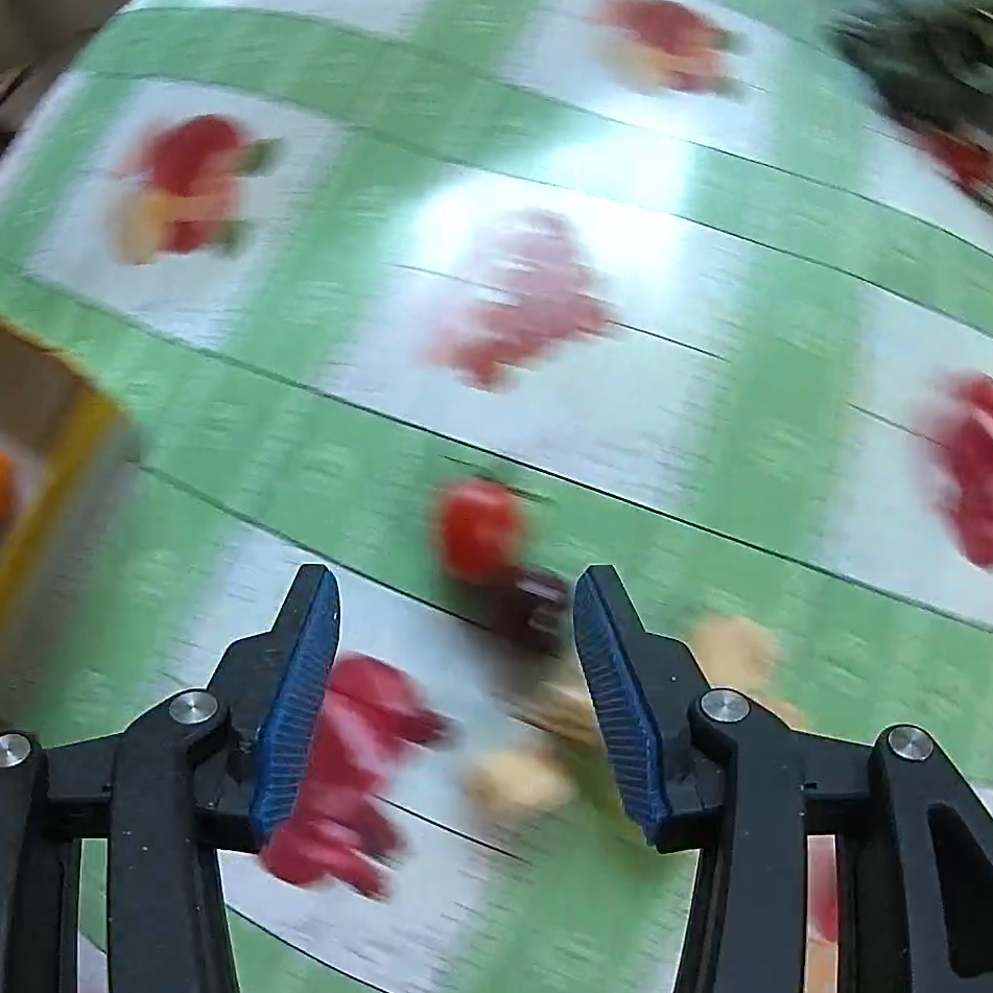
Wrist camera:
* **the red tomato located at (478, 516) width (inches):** 1.1
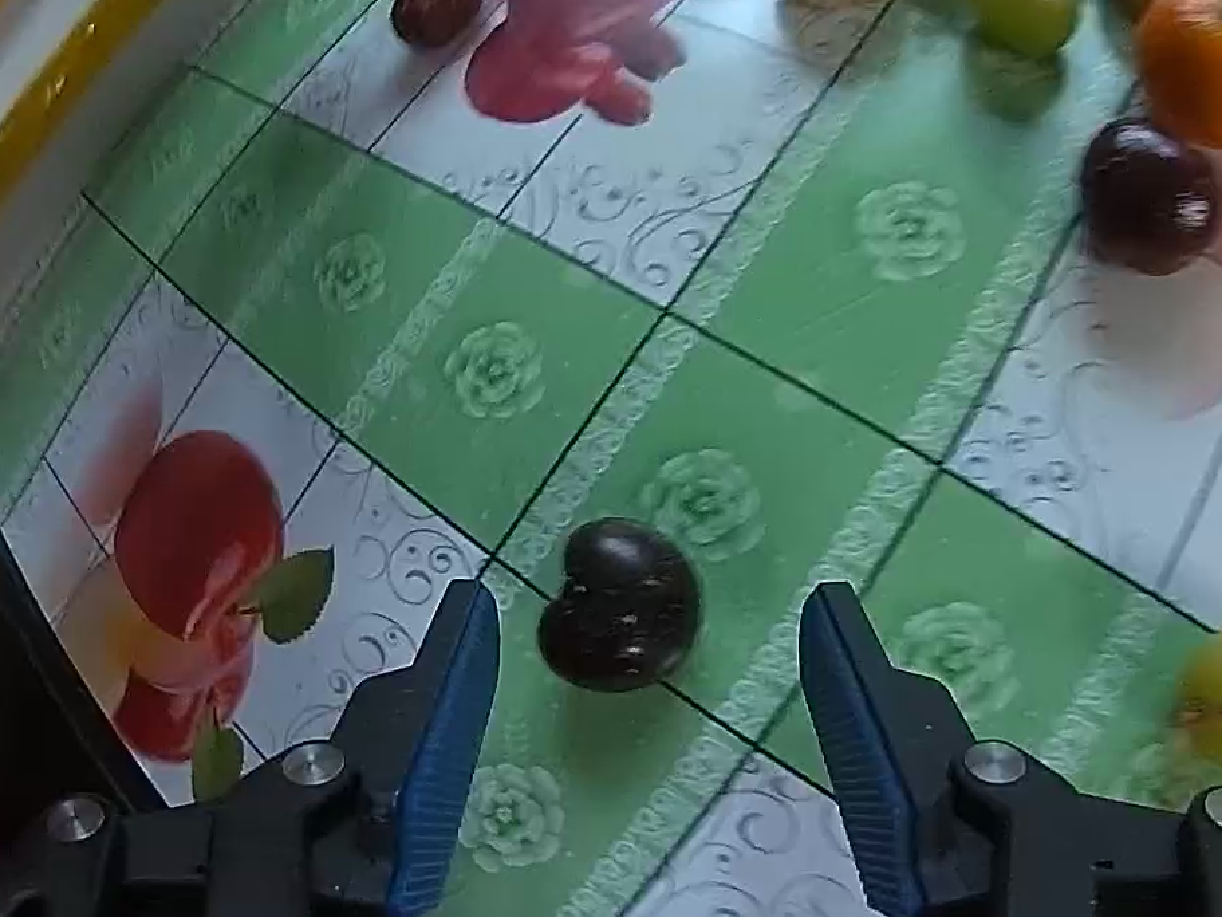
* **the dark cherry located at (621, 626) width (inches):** 0.9
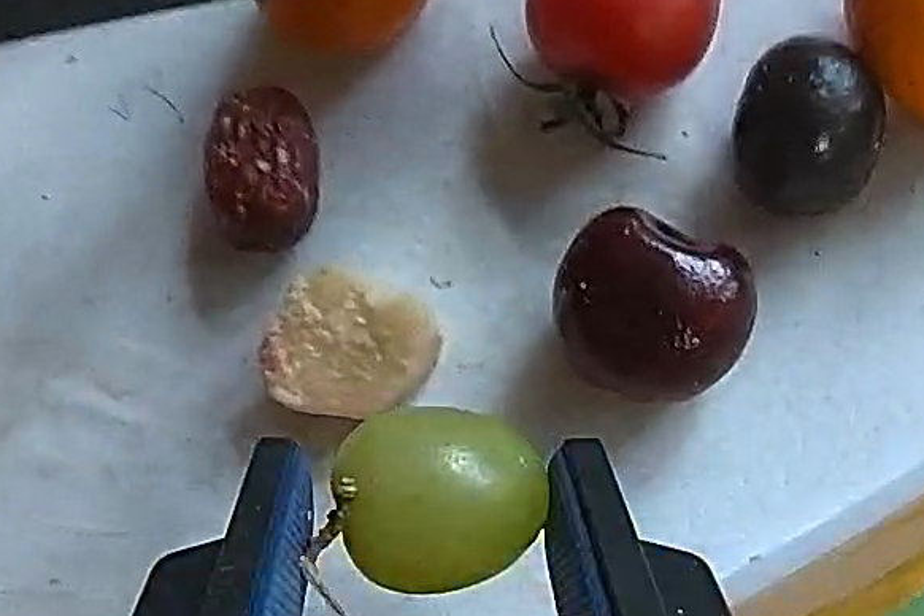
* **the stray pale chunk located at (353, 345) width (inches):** 1.0
